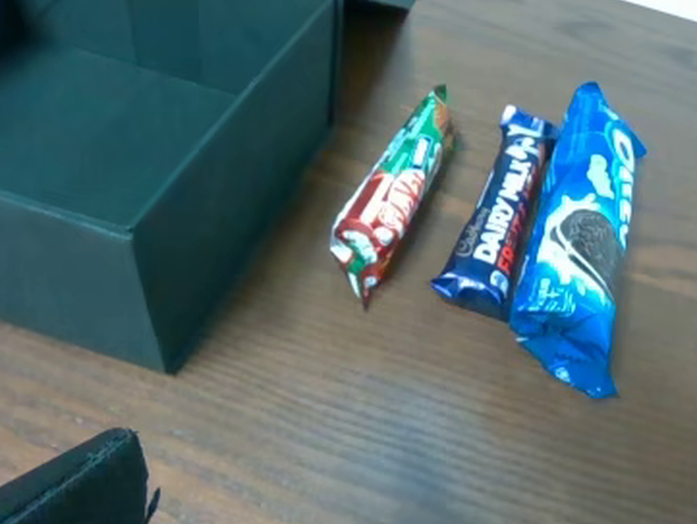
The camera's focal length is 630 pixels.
estimated depth of the point at (226, 314) - 27.6 centimeters
the point at (101, 0) distance to camera - 36.2 centimeters
the point at (489, 248) camera range - 28.4 centimeters
